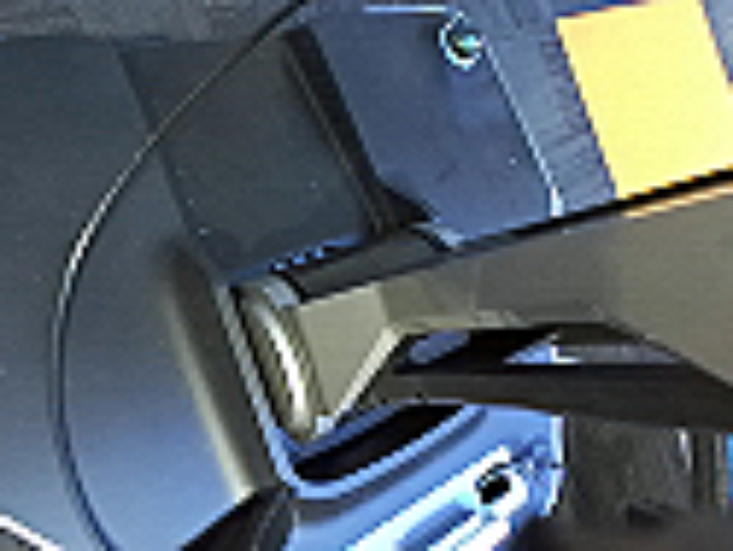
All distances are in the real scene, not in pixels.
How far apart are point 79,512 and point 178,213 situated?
222 mm

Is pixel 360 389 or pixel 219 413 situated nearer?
pixel 360 389

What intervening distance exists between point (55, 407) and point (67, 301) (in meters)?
0.072

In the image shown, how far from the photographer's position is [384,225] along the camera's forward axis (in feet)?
1.713

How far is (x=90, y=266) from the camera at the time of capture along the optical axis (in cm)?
37.6

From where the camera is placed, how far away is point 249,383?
0.368m

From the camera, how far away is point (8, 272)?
0.350 metres

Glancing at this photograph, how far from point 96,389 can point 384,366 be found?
0.206 m

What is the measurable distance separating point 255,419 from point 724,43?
1.713 meters

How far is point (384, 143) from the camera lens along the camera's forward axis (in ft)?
1.732

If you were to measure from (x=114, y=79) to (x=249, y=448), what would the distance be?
12.20 inches

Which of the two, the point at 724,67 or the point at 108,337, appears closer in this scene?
the point at 108,337

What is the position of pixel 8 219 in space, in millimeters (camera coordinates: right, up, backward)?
(-248, 39, -359)

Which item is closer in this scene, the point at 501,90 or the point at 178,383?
the point at 178,383

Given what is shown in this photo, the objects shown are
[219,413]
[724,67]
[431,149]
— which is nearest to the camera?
[219,413]

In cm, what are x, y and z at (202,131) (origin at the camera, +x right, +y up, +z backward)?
(-15.0, 13.1, -48.1)

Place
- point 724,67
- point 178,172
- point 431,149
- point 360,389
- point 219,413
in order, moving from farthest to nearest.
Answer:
1. point 724,67
2. point 431,149
3. point 178,172
4. point 219,413
5. point 360,389

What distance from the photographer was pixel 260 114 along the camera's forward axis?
1.690 ft

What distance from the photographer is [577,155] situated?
113.5cm

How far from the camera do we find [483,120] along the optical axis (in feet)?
1.979

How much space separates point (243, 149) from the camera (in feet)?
1.613

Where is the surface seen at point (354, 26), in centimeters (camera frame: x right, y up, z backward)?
(-1.2, 25.9, -55.2)

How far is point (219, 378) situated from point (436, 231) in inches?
8.00
